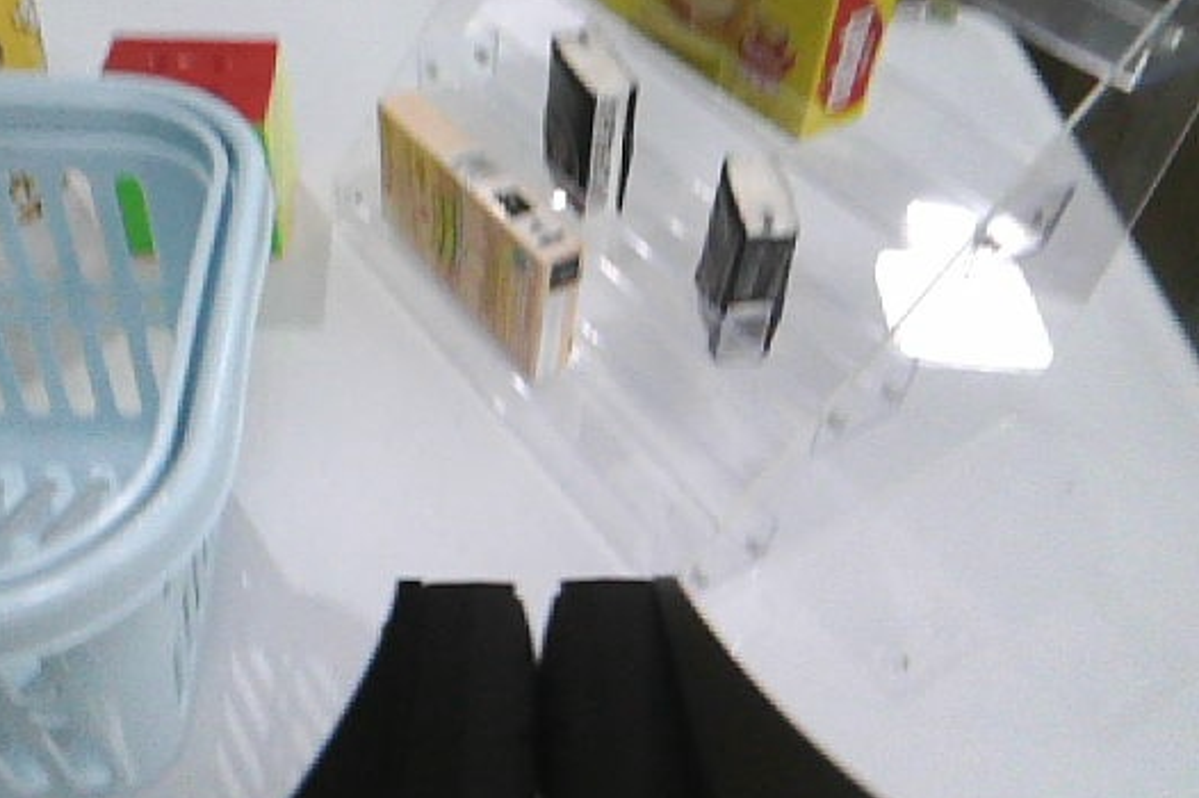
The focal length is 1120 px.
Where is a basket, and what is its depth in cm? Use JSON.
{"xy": [19, 386], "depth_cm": 48.0}
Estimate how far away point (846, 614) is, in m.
0.481
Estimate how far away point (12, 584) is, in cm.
25.3
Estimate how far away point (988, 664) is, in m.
0.468
